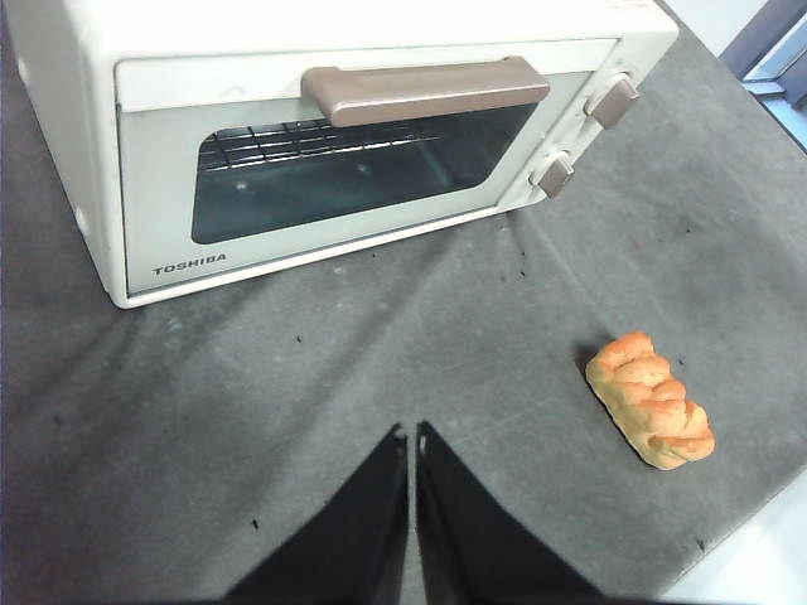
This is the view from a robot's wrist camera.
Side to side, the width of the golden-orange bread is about 0.056 m.
